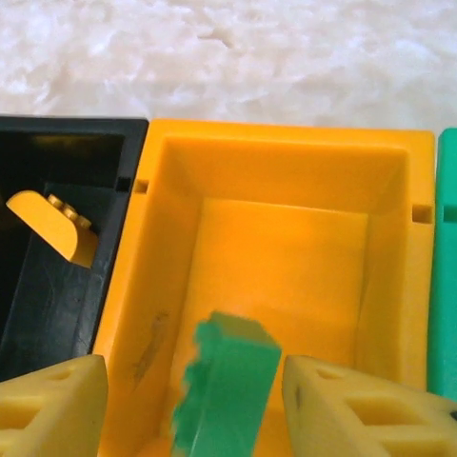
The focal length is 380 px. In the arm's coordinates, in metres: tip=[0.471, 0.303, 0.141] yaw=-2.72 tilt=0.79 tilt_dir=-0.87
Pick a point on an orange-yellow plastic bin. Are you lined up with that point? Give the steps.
Orange-yellow plastic bin: pixel (292, 228)
Going straight down, the gripper lands at: (253, 360)
Error right in the picture ≈ 0.028 m
Error up in the picture ≈ 0.074 m
Picture right, in the arm's axes = (cos(yaw), sin(yaw)) = (cos(-2.72), sin(-2.72)) = (-0.912, -0.409)
Picture up, in the arm's axes = (-sin(yaw), cos(yaw)) = (0.409, -0.912)
Move = error right * picture right + error up * picture up = 0.028 * (-0.912, -0.409) + 0.074 * (0.409, -0.912) = (0.005, -0.079) m
Goal = tip + move = (0.471, 0.303) + (0.005, -0.079) = (0.476, 0.224) m
Length of the move = sqrt(0.005^2 + (-0.079)^2) = 0.079 m
Lined up (within 0.02 m)? 0.079 >= 0.02, so no
